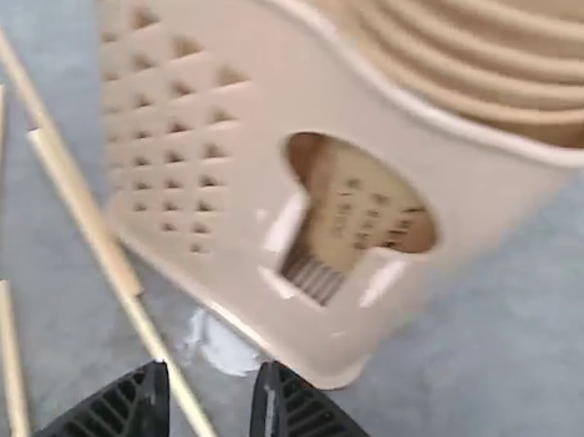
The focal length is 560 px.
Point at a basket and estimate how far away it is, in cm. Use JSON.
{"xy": [213, 157], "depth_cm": 18.4}
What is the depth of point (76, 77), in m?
0.308
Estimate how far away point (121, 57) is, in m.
0.178
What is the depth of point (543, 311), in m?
0.278
